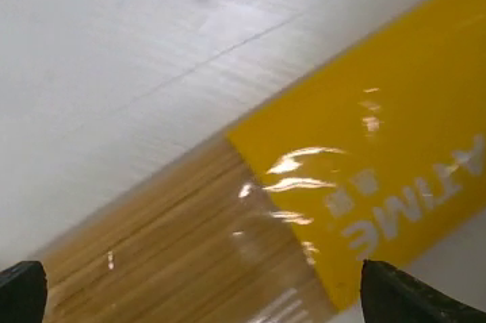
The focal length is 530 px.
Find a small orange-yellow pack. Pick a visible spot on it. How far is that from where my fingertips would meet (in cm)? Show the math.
Where the fingertips would meet: at (199, 272), depth ≈ 14.9 cm
Small orange-yellow pack: at (236, 250), depth ≈ 18.7 cm
Forward = object depth − fingertip depth = 18.7 − 14.9 = 3.8 cm
Right of the fingertips ≈ 1.1 cm
Down from the fingertips ≈ -0.3 cm
Straight-line distance = √(forward² + right² + down²) = √(3.8² + 1.1² + (-0.3)²) = 4.0 cm
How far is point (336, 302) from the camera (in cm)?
20.1
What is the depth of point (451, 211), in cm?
20.7
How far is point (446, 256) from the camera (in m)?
0.24
